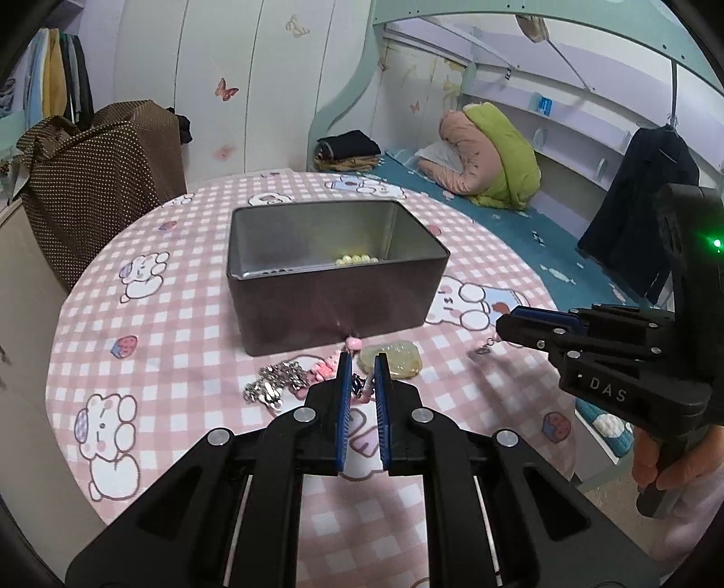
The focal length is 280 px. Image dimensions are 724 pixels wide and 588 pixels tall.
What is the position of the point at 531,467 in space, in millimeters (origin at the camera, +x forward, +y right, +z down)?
(51, 44, 46)

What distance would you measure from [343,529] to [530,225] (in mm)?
1532

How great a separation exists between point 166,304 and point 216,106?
1.385 metres

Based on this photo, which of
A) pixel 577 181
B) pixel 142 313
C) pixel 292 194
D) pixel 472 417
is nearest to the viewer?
pixel 472 417

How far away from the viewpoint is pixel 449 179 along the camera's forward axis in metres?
1.366

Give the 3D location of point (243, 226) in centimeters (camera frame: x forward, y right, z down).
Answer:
(20.7, -9.6, -5.2)

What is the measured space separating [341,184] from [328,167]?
3.378ft

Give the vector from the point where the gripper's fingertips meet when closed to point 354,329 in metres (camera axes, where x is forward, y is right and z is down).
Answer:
(0.064, -0.005, -0.008)

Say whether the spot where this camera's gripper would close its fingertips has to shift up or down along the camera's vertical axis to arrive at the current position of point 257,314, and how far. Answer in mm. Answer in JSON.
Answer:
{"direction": "up", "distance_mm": 21}

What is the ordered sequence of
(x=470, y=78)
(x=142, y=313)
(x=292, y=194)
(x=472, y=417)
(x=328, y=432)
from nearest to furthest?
1. (x=328, y=432)
2. (x=472, y=417)
3. (x=142, y=313)
4. (x=292, y=194)
5. (x=470, y=78)

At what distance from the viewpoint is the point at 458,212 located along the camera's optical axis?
1.401 ft

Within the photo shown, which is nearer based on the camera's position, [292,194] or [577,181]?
[292,194]

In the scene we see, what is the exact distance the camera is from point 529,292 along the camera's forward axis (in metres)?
0.280

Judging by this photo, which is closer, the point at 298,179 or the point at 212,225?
the point at 212,225

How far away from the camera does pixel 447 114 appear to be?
134.1 centimetres

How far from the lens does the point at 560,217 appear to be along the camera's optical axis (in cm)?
136.4

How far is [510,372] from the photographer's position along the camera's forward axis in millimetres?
194

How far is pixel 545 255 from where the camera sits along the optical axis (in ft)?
3.330

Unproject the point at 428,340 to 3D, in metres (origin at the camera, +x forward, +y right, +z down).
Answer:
(0.212, 0.052, 0.038)

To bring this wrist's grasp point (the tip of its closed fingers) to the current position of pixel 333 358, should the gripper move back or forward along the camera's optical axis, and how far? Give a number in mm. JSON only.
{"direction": "forward", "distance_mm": 48}

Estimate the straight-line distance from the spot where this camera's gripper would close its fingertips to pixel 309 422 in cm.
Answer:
5.8

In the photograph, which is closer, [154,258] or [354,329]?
[354,329]

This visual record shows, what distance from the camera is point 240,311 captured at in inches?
5.92

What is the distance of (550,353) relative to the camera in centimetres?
12.7

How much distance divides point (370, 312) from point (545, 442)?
0.532ft

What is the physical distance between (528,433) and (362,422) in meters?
0.119

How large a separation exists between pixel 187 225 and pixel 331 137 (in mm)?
1294
